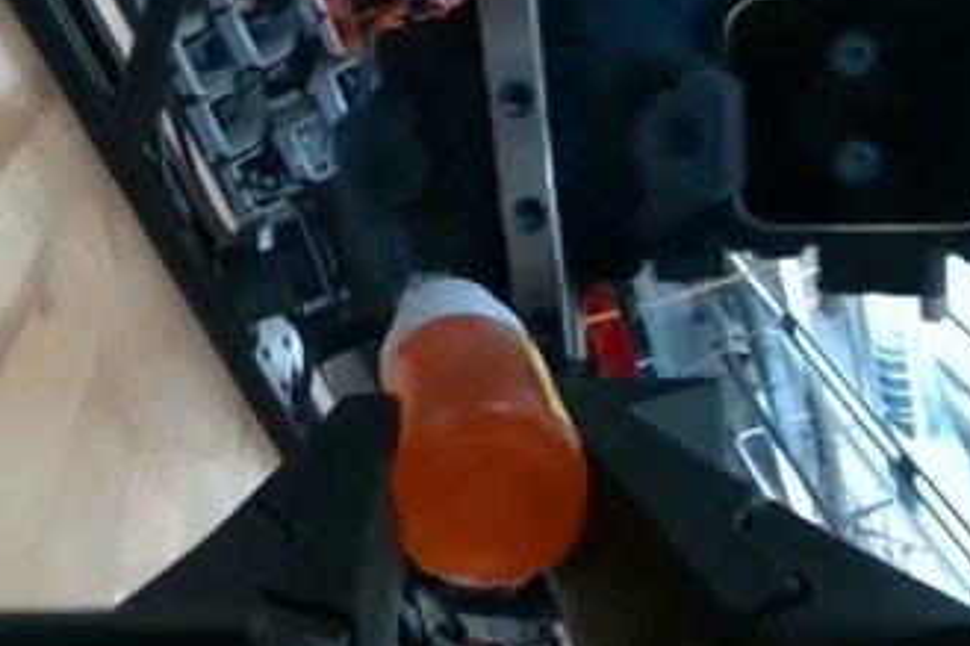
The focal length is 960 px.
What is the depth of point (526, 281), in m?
0.168
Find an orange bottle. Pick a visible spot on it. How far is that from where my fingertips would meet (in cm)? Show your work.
Where the fingertips would meet: pixel (473, 414), depth ~ 10.9 cm
Orange bottle: pixel (485, 449), depth ~ 8.4 cm
Ahead = object depth - fingertip depth = 8.4 - 10.9 = -2.5 cm
Right of the fingertips ~ -0.1 cm
Down from the fingertips ~ -0.1 cm
Distance = sqrt(ahead**2 + right**2 + down**2) = sqrt((-2.5)**2 + (-0.1)**2 + (-0.1)**2) = 2.5 cm
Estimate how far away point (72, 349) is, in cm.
44.5
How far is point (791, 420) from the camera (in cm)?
455.2
